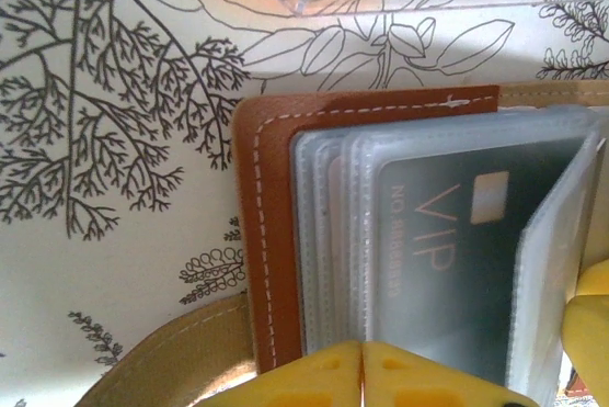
Fingertips to the card holder at (263, 236), what's the distance?
=> ~3.6 centimeters
How do I reposition the tool tip sideways and up or down so it's aimed at the VIP card at (438, 258)?
=> 1.6 centimeters right, 2.3 centimeters up
Estimate the camera's range to the VIP card at (438, 258).
=> ~8.9 centimeters
